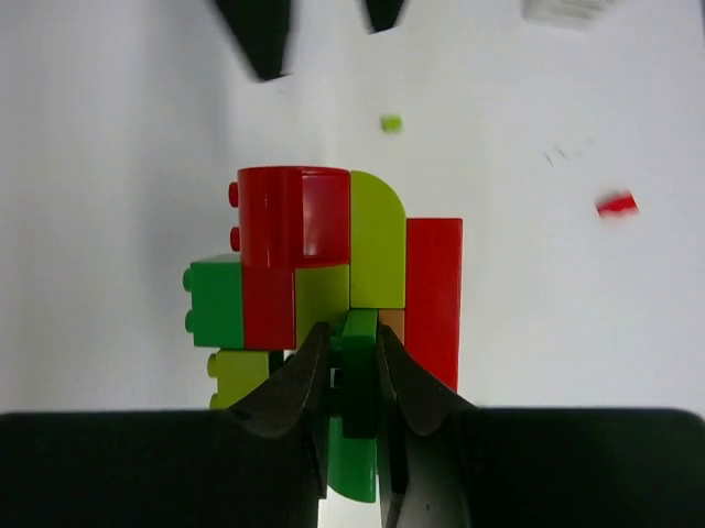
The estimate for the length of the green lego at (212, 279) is 3.2 centimetres.
